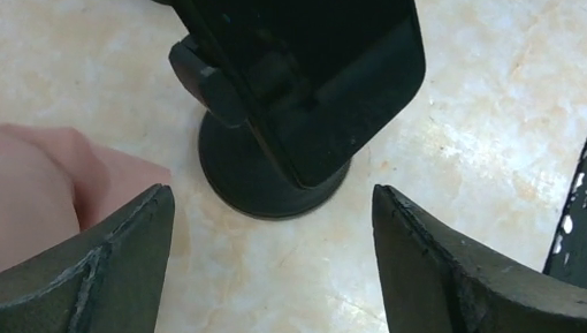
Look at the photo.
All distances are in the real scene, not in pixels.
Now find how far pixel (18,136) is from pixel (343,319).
roughly 26.3 centimetres
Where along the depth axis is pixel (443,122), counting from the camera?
roughly 37.6 centimetres
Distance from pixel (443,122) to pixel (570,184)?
roughly 9.9 centimetres
